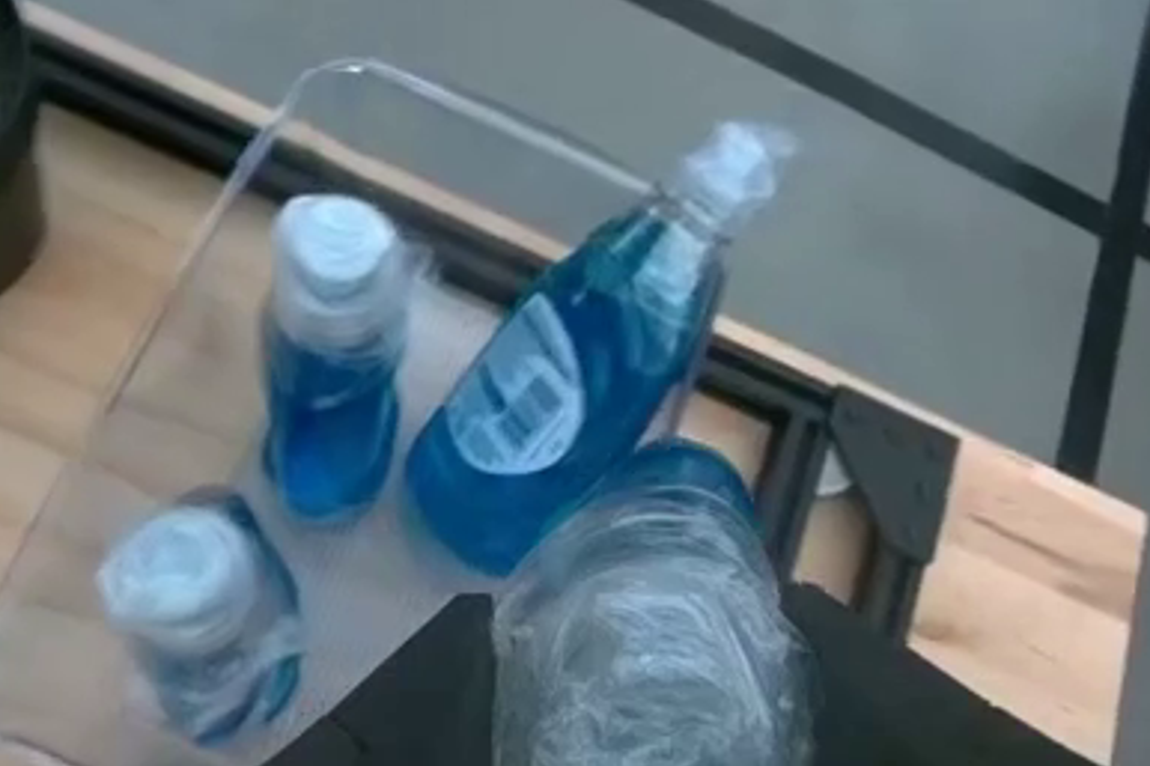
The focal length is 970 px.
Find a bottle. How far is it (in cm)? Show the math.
Pixel: (582, 368)
Endpoints: (546, 275), (677, 397)
Span in the image = √((677 - 546)² + (397 - 275)²) = 179 px
Real span ≈ 6.0 cm
Depth = focal length × real span / span in the image = 970 × 6.0 / 179 = 32.5 cm
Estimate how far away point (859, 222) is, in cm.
151.0
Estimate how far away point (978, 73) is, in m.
1.65
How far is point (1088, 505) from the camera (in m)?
0.45
